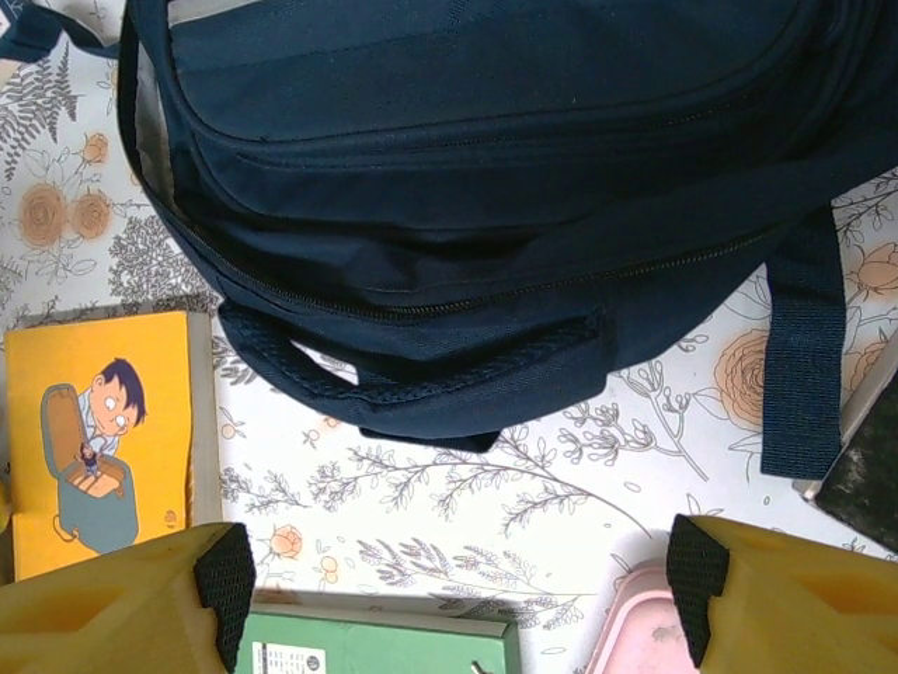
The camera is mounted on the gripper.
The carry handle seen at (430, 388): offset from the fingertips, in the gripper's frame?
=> left: 0.008 m, down: 0.024 m, forward: 0.095 m
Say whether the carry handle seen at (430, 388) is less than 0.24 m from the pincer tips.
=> yes
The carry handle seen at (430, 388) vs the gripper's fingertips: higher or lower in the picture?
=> higher
